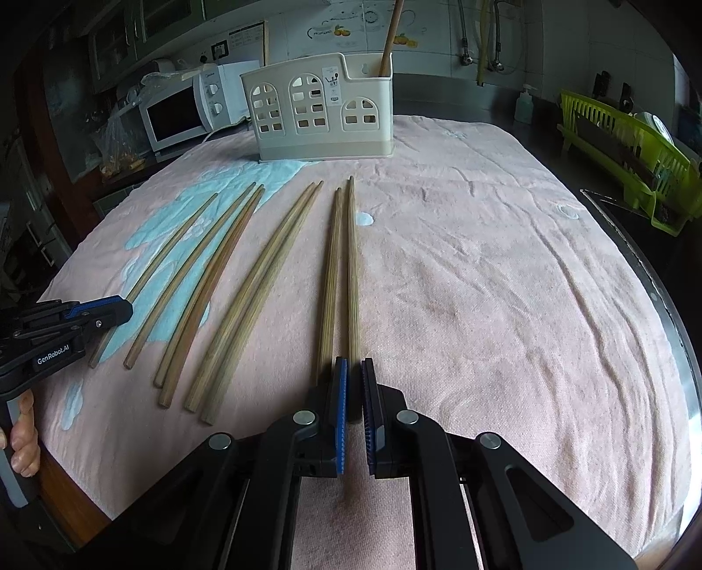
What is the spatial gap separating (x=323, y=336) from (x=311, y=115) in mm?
281

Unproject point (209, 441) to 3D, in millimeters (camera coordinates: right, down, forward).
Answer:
(-40, 41, 62)

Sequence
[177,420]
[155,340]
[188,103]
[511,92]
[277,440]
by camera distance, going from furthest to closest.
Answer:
[511,92]
[188,103]
[155,340]
[177,420]
[277,440]

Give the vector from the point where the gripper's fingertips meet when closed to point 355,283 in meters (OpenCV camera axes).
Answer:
(0.002, -0.046, 0.035)

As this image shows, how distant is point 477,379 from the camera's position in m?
0.117

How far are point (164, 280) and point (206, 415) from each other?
0.139m

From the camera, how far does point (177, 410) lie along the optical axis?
0.383ft

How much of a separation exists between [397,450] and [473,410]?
60 mm

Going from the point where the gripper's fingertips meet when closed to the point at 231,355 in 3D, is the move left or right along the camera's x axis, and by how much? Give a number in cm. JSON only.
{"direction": "left", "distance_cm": 6.7}

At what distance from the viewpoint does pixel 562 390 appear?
10.4 centimetres

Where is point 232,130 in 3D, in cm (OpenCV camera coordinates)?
(-39.0, -56.0, 71.1)

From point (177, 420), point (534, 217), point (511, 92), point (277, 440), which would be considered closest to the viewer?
point (277, 440)

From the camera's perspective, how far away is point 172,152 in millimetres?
690

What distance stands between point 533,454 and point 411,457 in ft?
0.248

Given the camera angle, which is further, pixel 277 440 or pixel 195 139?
pixel 195 139

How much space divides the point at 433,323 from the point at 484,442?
0.086 meters

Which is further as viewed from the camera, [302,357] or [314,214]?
[314,214]

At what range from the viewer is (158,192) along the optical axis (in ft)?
1.137

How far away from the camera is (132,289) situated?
0.621ft

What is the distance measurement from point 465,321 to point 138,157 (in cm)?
137.6

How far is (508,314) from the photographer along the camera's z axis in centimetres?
14.0

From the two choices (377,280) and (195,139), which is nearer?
(377,280)

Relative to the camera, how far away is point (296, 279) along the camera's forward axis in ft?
0.571

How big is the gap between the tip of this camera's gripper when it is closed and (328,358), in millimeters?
14

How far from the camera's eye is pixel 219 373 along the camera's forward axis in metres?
0.130

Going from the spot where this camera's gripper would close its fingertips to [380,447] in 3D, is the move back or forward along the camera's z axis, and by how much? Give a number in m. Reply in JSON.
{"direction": "back", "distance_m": 0.063}

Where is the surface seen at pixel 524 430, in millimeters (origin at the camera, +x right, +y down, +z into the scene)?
(81, 61, 95)
